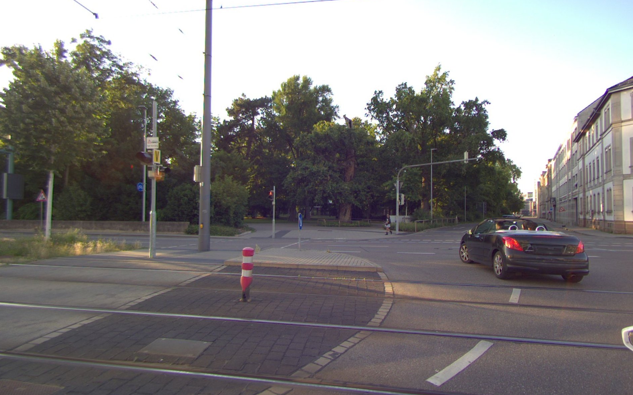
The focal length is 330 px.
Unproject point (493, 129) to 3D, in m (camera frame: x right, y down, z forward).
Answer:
(20.31, -7.50, 37.51)

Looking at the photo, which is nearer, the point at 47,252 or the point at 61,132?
the point at 47,252

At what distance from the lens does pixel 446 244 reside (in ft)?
51.7

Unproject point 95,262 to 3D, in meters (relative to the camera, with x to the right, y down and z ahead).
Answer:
(-5.73, 1.62, 8.59)

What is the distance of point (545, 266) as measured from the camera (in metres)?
6.62

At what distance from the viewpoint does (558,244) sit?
669cm

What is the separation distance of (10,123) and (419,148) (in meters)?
42.3

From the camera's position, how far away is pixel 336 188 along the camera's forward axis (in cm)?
3430

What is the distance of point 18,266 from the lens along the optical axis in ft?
25.5

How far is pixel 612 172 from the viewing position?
28.5 meters

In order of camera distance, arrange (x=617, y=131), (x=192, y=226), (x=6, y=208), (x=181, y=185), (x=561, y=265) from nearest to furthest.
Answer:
(x=561, y=265)
(x=192, y=226)
(x=181, y=185)
(x=617, y=131)
(x=6, y=208)

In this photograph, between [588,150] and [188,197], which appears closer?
[188,197]

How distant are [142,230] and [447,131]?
1445 inches

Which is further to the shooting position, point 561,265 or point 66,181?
point 66,181

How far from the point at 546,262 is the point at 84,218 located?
30.0 metres

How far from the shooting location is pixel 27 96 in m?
12.2

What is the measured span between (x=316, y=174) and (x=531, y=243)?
28511 mm

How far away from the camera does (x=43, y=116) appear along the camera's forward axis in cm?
1218

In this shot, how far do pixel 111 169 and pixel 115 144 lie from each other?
1.85 metres

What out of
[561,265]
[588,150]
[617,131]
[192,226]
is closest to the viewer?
[561,265]

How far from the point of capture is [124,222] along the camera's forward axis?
24.2m

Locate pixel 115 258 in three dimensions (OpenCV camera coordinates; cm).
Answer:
(-556, 163, 916)

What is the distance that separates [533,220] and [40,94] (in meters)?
16.3
